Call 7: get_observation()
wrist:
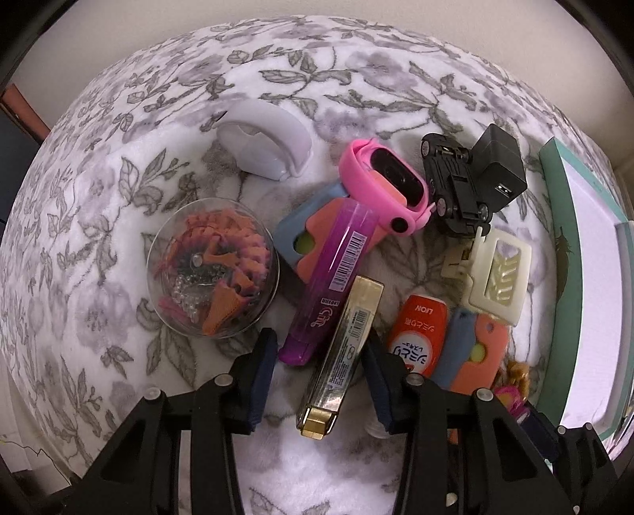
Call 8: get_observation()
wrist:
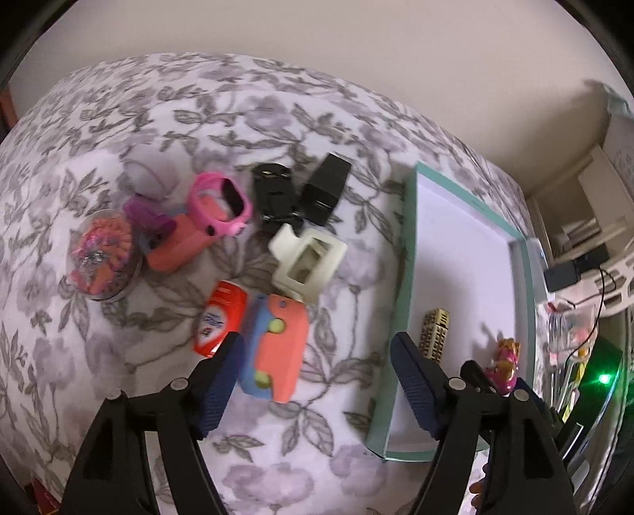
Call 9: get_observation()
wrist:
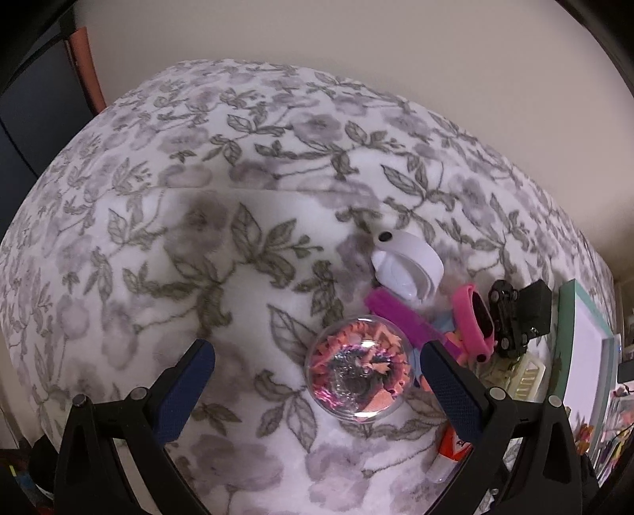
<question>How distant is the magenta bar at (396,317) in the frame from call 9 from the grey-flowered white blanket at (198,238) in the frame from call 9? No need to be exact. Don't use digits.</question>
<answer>Seventeen centimetres.</answer>
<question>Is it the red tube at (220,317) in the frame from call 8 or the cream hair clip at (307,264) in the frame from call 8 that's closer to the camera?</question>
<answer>The red tube.</answer>
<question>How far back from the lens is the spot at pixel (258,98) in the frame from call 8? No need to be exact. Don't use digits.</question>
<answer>Twenty-four centimetres.</answer>
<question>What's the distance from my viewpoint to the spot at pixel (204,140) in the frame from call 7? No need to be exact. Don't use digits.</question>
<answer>Fifteen centimetres.</answer>
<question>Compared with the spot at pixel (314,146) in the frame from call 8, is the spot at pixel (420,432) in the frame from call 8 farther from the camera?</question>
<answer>No.</answer>
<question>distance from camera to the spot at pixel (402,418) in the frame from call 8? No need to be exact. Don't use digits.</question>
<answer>Seventeen centimetres.</answer>
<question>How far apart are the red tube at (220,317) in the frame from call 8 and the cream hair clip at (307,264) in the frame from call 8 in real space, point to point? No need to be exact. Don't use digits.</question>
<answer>Seven centimetres.</answer>
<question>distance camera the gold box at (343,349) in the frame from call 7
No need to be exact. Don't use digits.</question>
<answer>Ten centimetres.</answer>
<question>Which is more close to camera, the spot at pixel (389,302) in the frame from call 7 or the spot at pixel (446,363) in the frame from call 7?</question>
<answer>The spot at pixel (446,363) in the frame from call 7.</answer>
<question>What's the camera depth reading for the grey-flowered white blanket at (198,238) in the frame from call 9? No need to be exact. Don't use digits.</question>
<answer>Nineteen centimetres.</answer>
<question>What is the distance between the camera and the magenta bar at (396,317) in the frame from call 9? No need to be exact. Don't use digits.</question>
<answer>Sixteen centimetres.</answer>
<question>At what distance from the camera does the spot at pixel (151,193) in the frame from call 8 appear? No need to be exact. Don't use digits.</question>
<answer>Seventeen centimetres.</answer>
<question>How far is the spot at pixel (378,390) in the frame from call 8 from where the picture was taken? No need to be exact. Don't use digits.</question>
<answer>Seventeen centimetres.</answer>
